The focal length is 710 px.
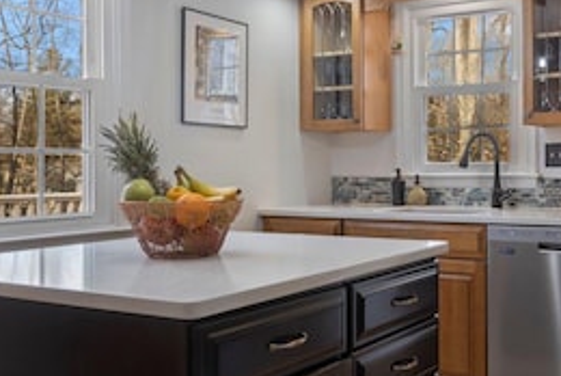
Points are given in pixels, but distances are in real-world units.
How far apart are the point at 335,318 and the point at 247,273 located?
0.23 m

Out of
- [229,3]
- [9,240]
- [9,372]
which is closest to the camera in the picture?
[9,372]

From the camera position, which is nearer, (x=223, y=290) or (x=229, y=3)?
(x=223, y=290)

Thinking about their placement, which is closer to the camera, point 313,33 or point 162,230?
point 162,230

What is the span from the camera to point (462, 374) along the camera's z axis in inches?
126

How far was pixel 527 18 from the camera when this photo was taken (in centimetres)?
330

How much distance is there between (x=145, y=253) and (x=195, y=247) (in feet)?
0.47

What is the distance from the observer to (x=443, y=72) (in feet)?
12.9

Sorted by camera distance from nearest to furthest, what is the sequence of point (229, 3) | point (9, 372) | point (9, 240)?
point (9, 372)
point (9, 240)
point (229, 3)

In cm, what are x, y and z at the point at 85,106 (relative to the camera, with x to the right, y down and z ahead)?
(-77, -34, 318)

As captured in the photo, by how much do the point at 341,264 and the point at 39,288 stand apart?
605 mm

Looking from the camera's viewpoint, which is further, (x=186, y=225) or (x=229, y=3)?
(x=229, y=3)

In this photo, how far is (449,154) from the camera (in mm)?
3940

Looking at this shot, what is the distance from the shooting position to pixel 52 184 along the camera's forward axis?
3098 millimetres

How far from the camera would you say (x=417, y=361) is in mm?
1907

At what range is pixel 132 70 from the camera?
3296 mm

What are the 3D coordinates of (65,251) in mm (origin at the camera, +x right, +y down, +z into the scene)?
(-558, 170, 2130)

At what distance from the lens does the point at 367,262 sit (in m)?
1.69

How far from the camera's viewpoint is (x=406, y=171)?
13.4ft

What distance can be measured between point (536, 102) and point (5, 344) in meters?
2.56

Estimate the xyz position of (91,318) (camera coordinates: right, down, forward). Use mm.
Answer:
(-342, 246, 1482)

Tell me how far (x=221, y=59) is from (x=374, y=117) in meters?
0.87

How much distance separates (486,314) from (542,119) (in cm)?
98
